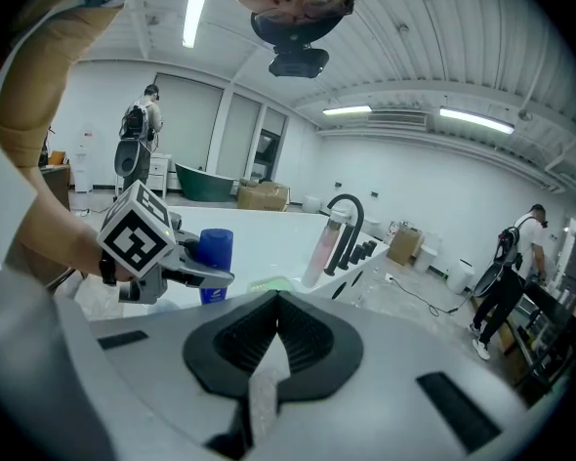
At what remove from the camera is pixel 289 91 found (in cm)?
256.1

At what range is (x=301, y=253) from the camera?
4.745 feet

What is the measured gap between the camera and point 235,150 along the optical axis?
10.524 ft

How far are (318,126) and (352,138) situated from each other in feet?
3.908

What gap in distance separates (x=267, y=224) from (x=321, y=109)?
3743 mm

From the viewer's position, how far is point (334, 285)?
0.590 meters

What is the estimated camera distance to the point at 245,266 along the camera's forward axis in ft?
3.589

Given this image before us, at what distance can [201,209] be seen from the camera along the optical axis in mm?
790

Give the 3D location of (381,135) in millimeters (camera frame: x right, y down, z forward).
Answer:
(2201, -2172, 2719)

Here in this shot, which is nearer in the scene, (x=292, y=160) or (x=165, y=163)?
(x=165, y=163)

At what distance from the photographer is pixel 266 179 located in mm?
3610

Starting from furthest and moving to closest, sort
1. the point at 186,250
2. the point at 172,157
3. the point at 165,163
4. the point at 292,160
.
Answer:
the point at 292,160, the point at 172,157, the point at 165,163, the point at 186,250

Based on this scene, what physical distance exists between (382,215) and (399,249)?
1109 mm

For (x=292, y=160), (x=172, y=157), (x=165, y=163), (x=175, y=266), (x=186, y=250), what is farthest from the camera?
(x=292, y=160)

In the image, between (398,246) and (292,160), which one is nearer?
(398,246)

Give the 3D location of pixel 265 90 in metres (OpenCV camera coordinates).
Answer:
(-0.494, -3.229, 2.535)

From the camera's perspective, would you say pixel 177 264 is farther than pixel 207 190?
No

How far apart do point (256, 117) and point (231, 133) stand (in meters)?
0.765

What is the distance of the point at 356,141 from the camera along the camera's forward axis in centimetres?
344.1

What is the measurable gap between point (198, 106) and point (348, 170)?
4.044 meters

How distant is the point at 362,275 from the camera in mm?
883

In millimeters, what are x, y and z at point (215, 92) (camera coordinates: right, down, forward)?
(-1580, -3042, 2234)

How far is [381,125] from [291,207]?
3.087 m
